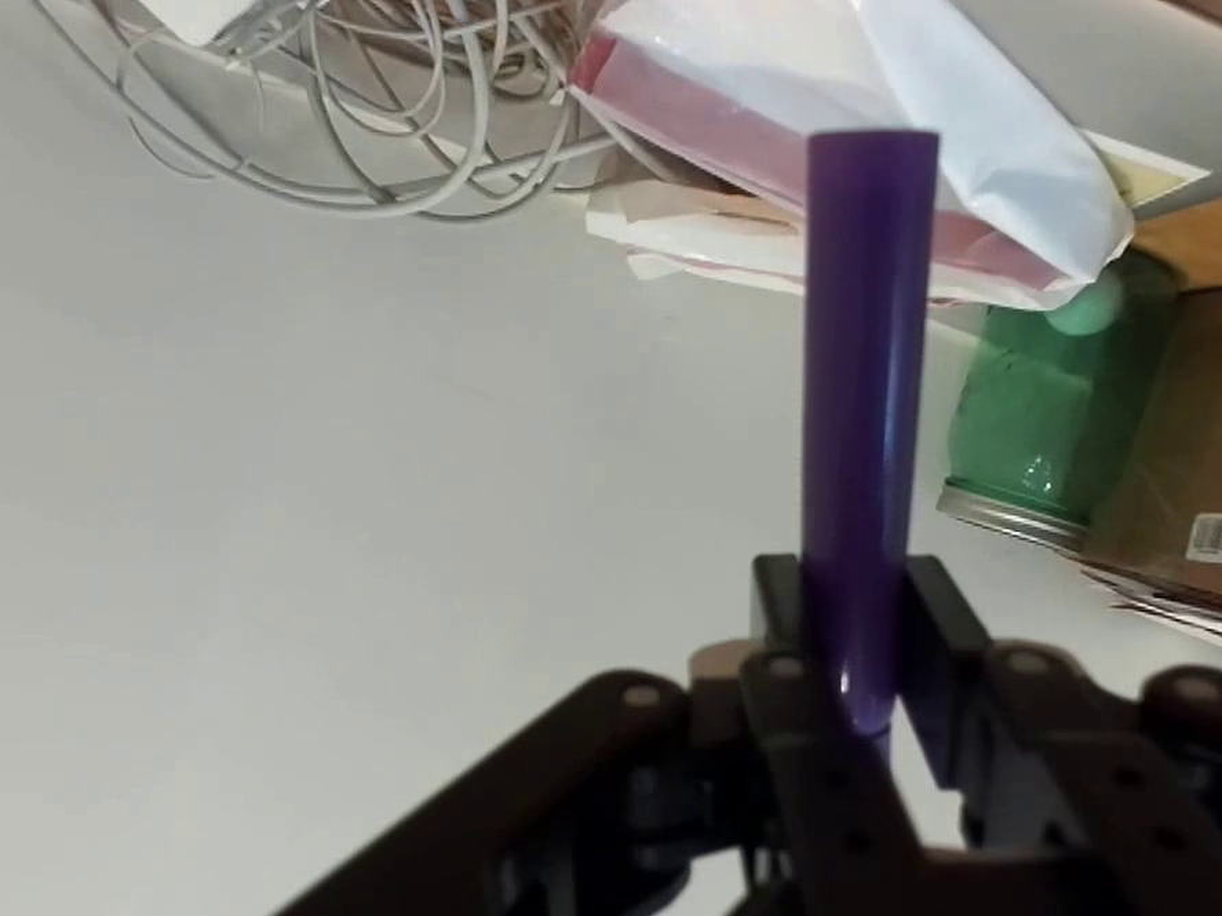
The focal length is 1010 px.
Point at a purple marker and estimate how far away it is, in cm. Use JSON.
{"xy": [871, 167], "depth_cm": 12.9}
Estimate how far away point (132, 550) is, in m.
0.561
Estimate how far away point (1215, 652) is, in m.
0.633
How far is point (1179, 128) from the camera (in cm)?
36.7
